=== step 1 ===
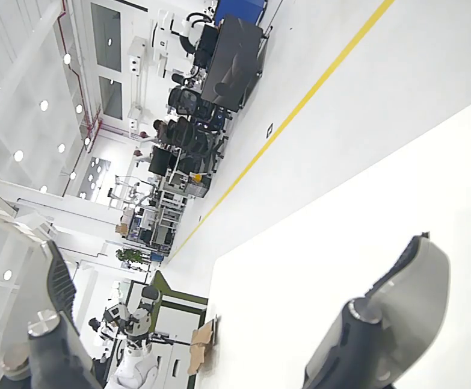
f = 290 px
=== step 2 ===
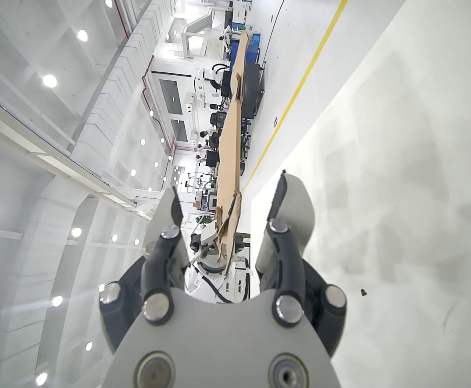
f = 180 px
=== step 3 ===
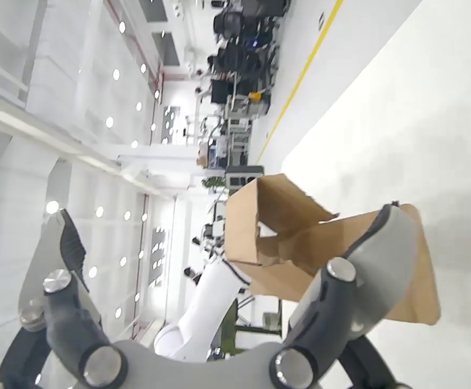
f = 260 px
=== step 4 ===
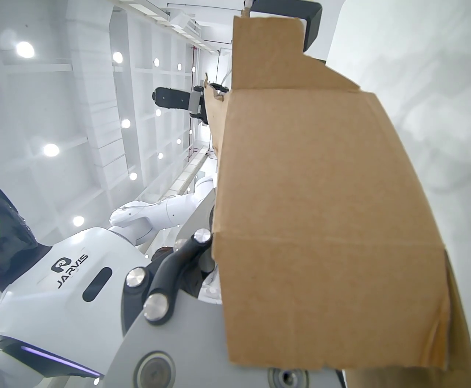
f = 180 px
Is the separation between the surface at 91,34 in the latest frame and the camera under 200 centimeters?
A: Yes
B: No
B
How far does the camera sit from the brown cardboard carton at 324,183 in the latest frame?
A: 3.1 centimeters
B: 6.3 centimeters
B
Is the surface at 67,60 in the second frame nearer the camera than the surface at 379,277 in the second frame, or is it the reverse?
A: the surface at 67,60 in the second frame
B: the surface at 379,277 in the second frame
B
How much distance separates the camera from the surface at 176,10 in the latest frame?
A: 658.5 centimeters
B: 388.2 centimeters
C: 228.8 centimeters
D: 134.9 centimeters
B
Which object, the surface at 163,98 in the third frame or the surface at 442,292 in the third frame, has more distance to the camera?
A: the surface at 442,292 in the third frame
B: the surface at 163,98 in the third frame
B
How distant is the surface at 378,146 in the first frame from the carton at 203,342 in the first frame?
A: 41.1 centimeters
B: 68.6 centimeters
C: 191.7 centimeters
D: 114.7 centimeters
D
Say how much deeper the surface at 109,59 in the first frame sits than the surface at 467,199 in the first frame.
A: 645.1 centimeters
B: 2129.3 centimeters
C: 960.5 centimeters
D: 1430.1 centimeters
A
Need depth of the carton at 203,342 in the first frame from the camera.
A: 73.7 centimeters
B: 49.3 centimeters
A
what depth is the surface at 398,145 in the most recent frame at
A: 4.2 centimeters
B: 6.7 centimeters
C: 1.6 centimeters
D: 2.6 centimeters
B
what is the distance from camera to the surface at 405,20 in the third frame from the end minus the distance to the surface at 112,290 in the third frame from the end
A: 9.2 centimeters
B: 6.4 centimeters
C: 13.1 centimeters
A
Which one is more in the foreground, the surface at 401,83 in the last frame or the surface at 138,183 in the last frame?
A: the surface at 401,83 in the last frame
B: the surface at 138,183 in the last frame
A
